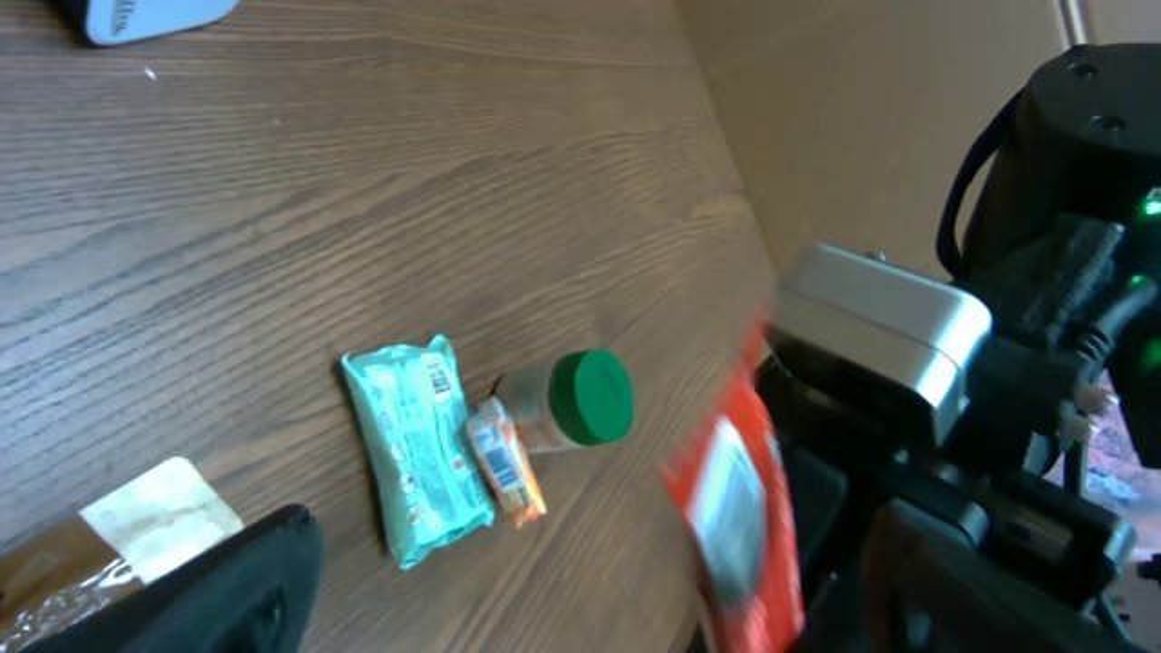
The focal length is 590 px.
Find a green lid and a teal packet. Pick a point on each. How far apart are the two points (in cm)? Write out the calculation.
Green lid: at (590, 387), depth ≈ 39.7 cm
Teal packet: at (401, 378), depth ≈ 36.4 cm
Gap in the image plane ≈ 11.7 cm
Depth gap = 39.7 − 36.4 = 3.3 cm
Distance = √(gap in the image plane² + depth gap²) = √(11.7² + 3.3²) = 12.2 cm
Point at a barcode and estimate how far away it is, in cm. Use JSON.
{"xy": [497, 456], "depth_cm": 37.2}
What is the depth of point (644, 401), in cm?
59.7
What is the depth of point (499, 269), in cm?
47.8
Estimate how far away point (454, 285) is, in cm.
43.8
